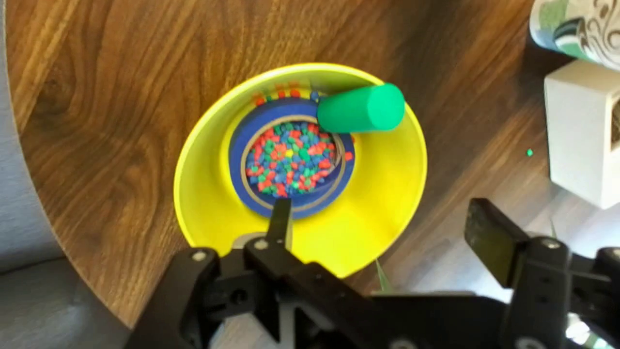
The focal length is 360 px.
- From where this photo was taken, how far away is the yellow bowl at (206, 184)? Answer in centimetres.
- Approximately 27.0 cm
- From where this photo was taken, how far away is the spot at pixel (605, 310)? Answer in centimetres.
- Approximately 11.2 cm
- From where this photo was taken, how far away is the spot at pixel (219, 146)? Answer in centimetres.
- Approximately 28.0 cm
- From where this photo was taken, how far away is the spot at pixel (156, 109)? Answer in centimetres.
- Approximately 27.3 cm
